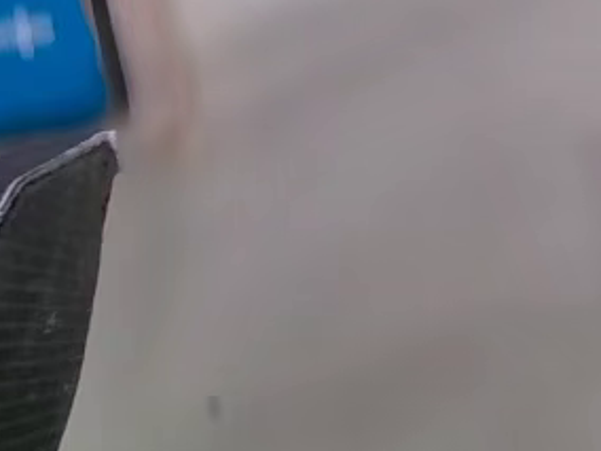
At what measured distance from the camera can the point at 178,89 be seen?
156mm

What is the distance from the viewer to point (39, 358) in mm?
79

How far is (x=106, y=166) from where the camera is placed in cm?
10.0

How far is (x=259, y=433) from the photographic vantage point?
12.7 centimetres

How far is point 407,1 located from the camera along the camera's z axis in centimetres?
16.5

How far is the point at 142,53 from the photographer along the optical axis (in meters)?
0.16

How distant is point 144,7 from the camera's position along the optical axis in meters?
0.16

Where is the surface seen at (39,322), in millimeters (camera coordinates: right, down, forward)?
(-24, 9, 78)

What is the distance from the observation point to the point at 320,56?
0.527 ft

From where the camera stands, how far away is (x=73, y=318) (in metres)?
0.09

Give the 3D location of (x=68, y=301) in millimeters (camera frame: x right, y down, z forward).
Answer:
(-23, 7, 86)

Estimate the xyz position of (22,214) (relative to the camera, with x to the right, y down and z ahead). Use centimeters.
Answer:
(-2.4, -0.1, 7.4)

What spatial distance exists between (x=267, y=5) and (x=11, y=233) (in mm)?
105
